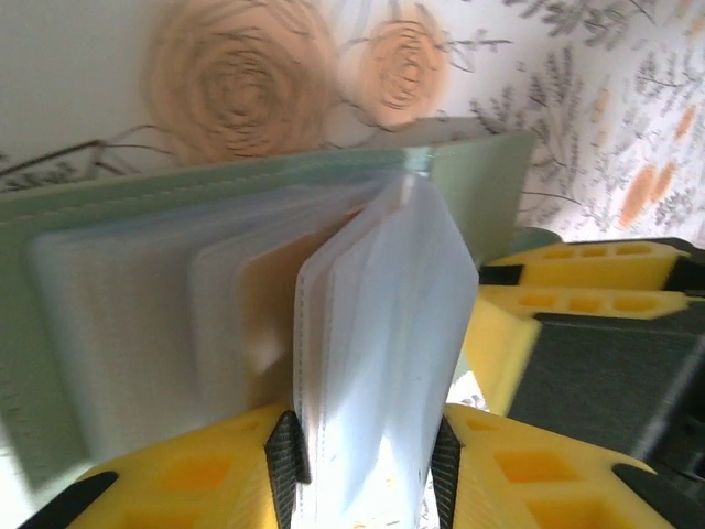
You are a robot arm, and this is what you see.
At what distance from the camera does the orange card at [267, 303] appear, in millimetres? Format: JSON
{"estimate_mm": 91}
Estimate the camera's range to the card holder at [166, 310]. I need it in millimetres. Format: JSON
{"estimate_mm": 84}
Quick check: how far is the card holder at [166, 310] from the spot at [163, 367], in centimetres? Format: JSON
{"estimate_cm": 1.2}
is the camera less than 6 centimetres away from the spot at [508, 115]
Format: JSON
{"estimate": false}
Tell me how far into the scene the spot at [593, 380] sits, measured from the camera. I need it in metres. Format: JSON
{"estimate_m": 0.106}
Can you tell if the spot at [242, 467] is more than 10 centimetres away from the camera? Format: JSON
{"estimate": false}
